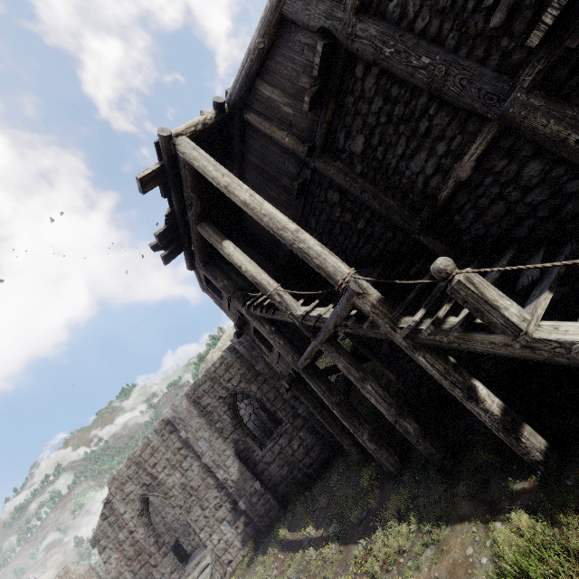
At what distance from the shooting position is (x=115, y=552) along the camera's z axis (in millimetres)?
14195

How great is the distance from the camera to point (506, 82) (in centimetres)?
377

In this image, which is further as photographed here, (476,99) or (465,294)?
(476,99)

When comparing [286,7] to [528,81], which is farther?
[286,7]

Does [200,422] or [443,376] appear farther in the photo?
[200,422]

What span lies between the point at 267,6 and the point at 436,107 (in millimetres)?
3802

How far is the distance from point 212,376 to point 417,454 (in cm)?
1089

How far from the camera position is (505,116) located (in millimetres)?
3885

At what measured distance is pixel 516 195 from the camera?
175 inches

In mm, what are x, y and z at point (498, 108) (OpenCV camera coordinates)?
(2813, -2436, 3889)

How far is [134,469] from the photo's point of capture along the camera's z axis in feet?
49.2

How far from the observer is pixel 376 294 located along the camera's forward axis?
16.2 ft

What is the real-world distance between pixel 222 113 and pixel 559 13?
6629 mm

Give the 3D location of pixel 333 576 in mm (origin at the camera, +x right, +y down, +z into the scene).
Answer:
(1134, 7426, 7484)

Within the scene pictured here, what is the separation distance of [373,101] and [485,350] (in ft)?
14.9

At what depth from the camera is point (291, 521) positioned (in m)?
12.1

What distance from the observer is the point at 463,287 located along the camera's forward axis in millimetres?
3498

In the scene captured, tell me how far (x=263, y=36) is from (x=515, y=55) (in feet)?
14.9

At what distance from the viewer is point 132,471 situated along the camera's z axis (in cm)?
1498

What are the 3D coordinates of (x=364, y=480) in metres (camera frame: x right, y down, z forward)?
(2.38, 6.11, 9.25)

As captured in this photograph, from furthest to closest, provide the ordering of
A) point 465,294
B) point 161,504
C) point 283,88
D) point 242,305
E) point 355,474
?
point 161,504, point 355,474, point 242,305, point 283,88, point 465,294

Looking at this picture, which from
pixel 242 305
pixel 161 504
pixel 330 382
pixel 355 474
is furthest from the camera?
pixel 161 504

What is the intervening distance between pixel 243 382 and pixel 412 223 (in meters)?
12.4
